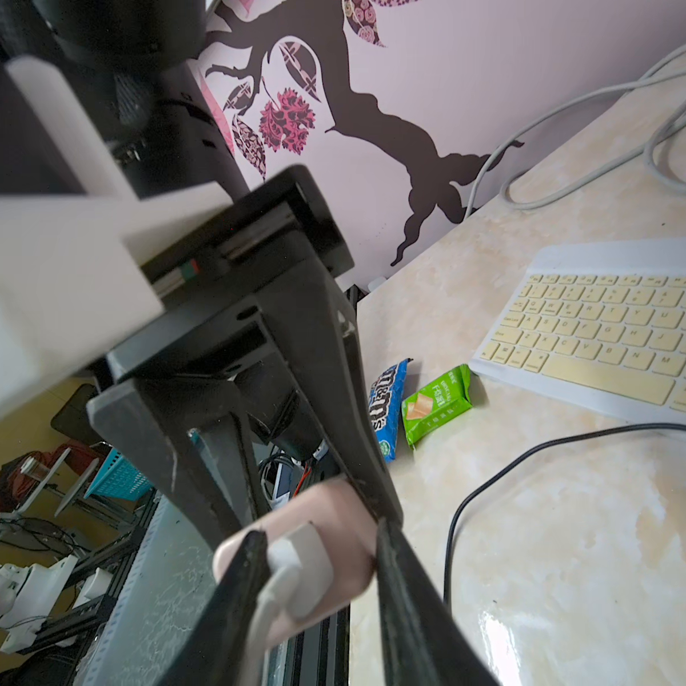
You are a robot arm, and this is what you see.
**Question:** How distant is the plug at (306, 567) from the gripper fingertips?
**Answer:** 0.7 centimeters

